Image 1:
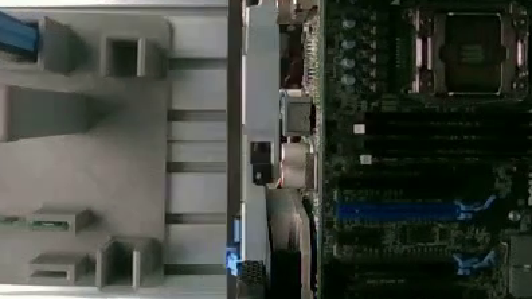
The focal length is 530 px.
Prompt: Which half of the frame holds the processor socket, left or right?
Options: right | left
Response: right

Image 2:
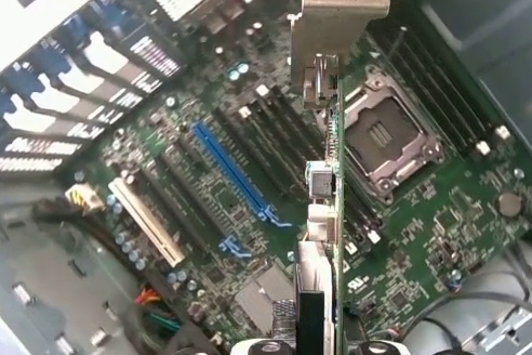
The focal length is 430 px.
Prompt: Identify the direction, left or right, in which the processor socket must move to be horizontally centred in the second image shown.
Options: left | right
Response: left

